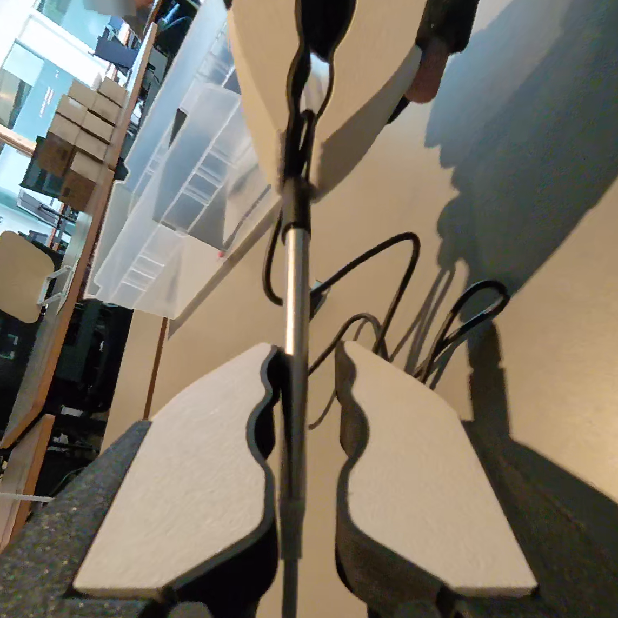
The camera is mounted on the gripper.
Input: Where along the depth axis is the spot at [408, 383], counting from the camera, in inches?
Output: From the lens, the spot at [408, 383] is about 4.1 inches away.
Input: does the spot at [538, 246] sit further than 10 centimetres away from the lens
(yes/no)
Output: yes
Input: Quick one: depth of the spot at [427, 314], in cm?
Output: In this image, the depth of the spot at [427, 314] is roughly 22.5 centimetres.
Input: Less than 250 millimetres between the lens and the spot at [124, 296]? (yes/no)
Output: no
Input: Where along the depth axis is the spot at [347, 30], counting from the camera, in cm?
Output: The z-distance from the camera to the spot at [347, 30] is 15.3 centimetres.
